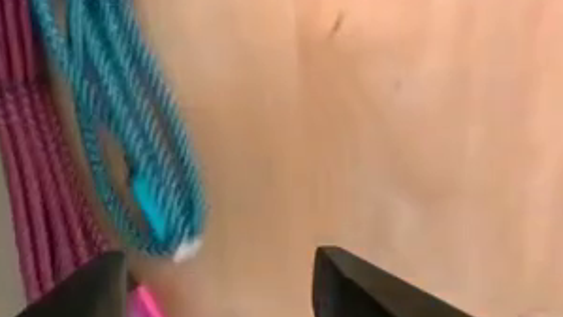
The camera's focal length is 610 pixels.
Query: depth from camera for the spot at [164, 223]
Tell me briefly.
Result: Somewhere near 0.142 m.
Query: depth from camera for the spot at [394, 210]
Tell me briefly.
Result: Somewhere near 0.151 m.
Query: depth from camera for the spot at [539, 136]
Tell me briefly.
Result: Somewhere near 0.150 m.
